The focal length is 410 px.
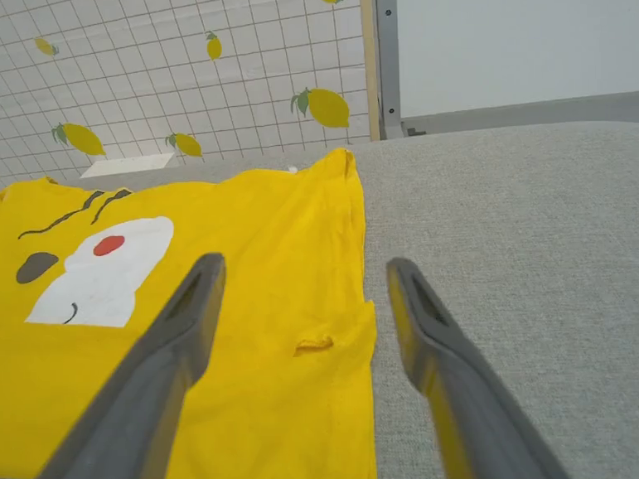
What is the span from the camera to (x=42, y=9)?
74.5 centimetres

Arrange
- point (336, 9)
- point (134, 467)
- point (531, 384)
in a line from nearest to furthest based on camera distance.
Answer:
point (134, 467), point (531, 384), point (336, 9)

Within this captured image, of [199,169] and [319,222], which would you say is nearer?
[319,222]

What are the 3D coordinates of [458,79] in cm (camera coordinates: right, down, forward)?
(31.5, -36.3, 94.2)

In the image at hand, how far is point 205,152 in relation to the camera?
3.047 ft

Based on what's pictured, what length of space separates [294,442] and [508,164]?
26.3 centimetres

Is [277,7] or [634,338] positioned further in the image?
[277,7]

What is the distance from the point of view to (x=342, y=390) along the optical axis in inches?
7.48

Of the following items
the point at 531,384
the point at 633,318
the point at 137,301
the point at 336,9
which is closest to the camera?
the point at 531,384

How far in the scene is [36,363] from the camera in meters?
0.221

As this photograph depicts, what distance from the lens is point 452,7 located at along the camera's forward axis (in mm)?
843

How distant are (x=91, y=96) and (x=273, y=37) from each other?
0.433m

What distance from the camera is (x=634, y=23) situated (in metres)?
0.846

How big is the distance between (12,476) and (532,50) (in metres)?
1.064

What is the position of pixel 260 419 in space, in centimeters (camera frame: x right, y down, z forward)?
(-2.6, 8.1, 18.4)

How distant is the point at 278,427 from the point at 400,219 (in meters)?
0.161

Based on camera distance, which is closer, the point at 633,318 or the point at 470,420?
the point at 470,420

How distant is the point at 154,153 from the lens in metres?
0.950

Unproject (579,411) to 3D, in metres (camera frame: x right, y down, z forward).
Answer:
(0.108, 0.072, 0.178)

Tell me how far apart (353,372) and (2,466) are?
0.558 feet

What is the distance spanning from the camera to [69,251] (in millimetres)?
300

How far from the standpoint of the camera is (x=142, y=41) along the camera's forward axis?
778 millimetres

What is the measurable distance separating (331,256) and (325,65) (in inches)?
24.89
